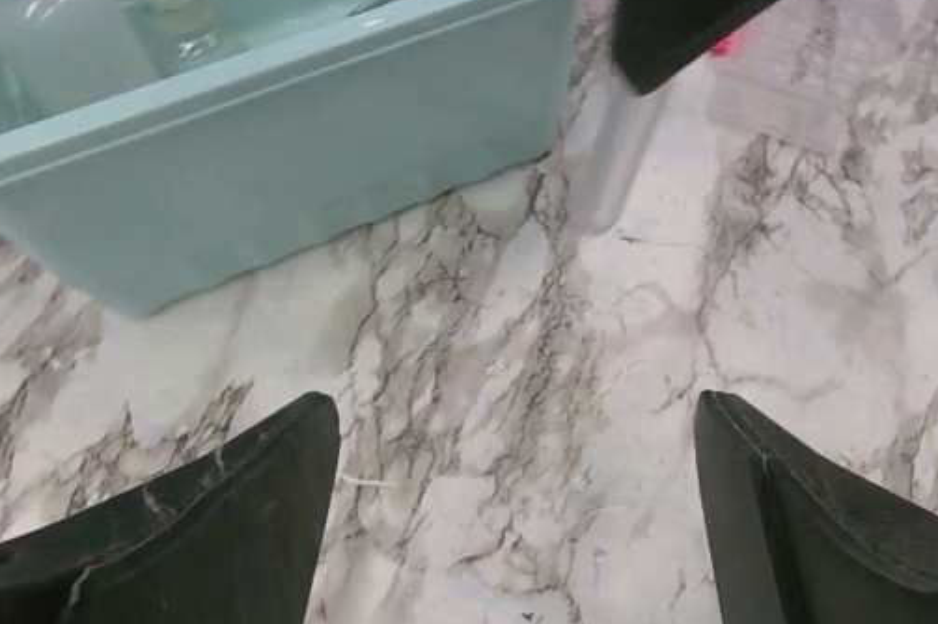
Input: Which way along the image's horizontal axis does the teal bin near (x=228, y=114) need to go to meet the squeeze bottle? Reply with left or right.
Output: left
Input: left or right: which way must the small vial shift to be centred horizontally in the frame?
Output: right
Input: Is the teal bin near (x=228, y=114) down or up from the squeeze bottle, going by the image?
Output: down
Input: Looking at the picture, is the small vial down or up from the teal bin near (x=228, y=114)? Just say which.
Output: up
